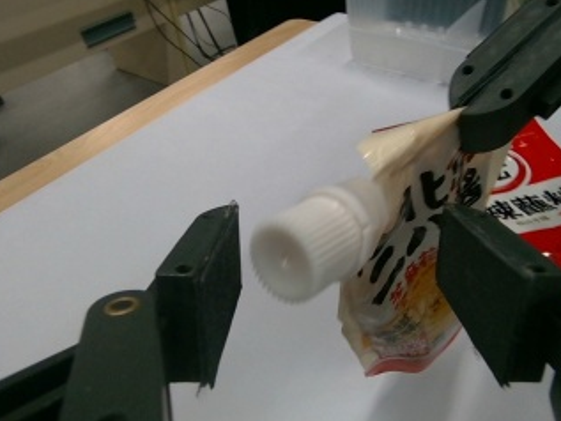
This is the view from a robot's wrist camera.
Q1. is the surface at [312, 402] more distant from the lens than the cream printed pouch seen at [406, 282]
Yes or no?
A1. Yes

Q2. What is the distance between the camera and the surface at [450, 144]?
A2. Roughly 10.5 centimetres

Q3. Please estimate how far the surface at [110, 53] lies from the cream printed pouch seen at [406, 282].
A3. Roughly 241.4 centimetres

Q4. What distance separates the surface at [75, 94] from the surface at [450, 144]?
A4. Roughly 208.7 centimetres

